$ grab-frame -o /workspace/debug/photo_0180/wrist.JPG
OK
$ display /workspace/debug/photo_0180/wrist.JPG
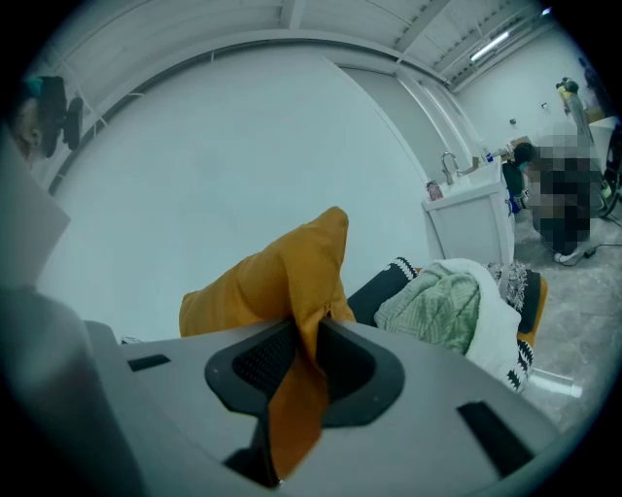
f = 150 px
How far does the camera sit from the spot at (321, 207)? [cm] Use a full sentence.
The spot at (321, 207) lies at roughly 67 cm from the camera.

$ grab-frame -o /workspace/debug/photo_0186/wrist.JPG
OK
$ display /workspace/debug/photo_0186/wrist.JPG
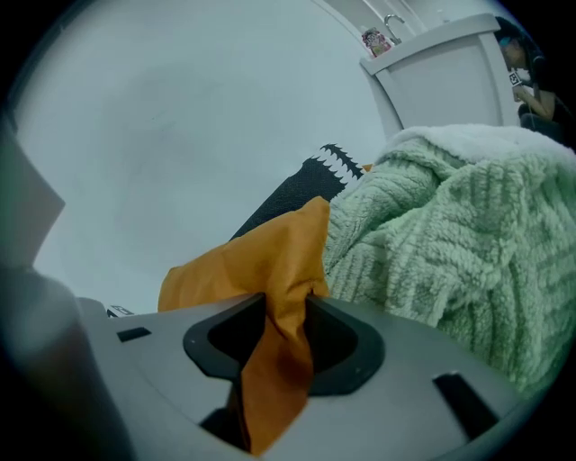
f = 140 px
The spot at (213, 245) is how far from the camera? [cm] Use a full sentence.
From the viewpoint of this photo, the spot at (213, 245) is 32 cm away.

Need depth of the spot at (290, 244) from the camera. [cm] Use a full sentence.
Relative to the camera, the spot at (290, 244) sits at a depth of 10 cm.

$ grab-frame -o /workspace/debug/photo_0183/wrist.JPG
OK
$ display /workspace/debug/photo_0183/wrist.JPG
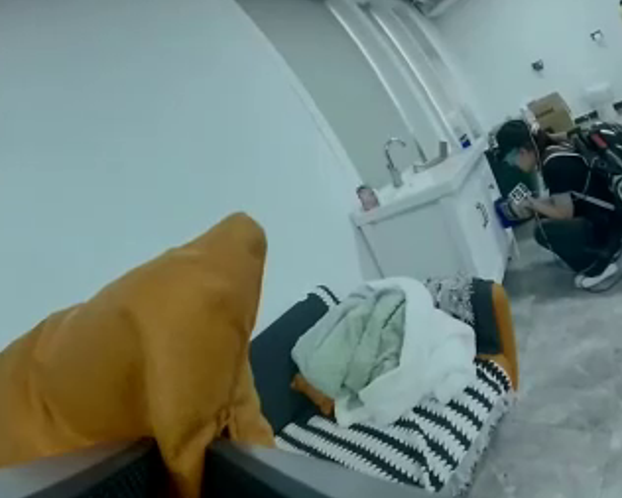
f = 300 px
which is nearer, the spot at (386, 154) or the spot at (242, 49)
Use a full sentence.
Comparing the spot at (386, 154) and the spot at (242, 49), the smaller distance from the camera belongs to the spot at (242, 49).

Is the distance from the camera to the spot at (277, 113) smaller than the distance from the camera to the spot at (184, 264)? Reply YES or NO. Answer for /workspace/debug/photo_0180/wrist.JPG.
NO

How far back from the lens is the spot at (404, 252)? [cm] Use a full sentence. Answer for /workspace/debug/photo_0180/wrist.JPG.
From where the picture was taken, the spot at (404, 252) is about 78 cm away.

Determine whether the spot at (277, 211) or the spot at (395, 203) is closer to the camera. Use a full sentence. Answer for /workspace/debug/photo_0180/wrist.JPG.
Weighing the spot at (277, 211) against the spot at (395, 203) for camera distance, the nearer is the spot at (277, 211).

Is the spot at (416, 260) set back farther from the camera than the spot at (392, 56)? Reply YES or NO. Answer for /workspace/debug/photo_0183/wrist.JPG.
NO

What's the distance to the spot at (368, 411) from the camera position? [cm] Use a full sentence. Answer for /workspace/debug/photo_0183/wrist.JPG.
The scene depth at the spot at (368, 411) is 78 cm.

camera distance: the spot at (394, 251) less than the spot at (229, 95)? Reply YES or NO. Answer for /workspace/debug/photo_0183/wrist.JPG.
NO

